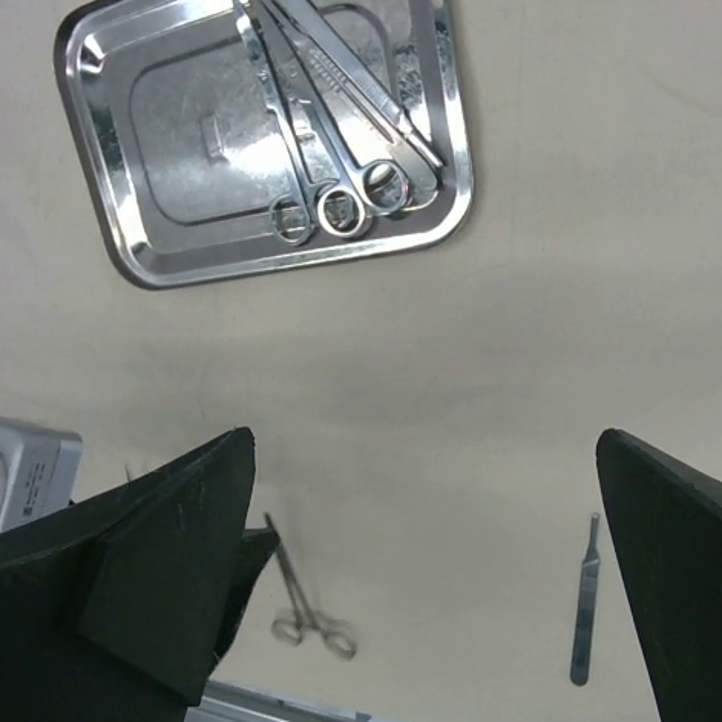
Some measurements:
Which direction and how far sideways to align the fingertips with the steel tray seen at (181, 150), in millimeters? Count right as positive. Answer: -149
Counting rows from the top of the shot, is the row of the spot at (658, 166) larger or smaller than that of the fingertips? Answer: smaller
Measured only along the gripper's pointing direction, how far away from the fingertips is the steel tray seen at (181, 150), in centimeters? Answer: 25.0
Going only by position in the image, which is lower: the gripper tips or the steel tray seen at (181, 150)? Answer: the gripper tips
